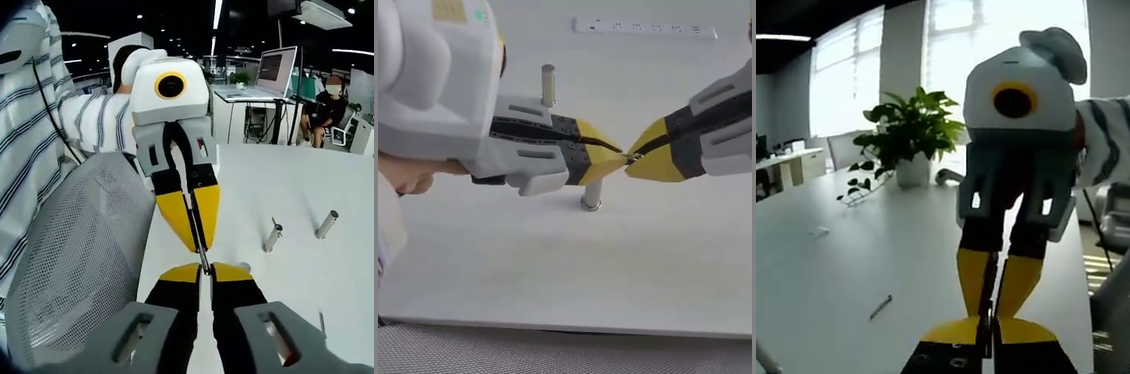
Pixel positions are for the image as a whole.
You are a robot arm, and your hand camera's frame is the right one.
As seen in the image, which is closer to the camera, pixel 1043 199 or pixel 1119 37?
pixel 1043 199

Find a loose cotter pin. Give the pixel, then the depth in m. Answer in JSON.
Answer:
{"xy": [880, 306], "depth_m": 0.311}

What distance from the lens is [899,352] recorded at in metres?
0.234

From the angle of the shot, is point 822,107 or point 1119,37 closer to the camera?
point 1119,37

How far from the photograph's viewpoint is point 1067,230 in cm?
49.8

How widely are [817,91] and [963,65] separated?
2.697m

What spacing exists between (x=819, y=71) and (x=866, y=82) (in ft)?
4.053

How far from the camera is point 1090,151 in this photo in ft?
0.686

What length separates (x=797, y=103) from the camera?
3.916 metres

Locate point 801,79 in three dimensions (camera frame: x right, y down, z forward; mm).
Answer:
(-2719, -2036, 3753)

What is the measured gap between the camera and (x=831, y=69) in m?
3.387

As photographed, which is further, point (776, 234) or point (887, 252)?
point (776, 234)

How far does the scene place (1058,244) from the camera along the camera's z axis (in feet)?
1.466

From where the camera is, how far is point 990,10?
7.130 ft

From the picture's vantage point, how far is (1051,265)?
38.0 centimetres

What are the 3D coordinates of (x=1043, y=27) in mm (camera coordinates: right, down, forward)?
(940, -1685, 1990)

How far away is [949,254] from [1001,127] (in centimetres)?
33.1

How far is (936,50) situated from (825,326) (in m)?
2.877
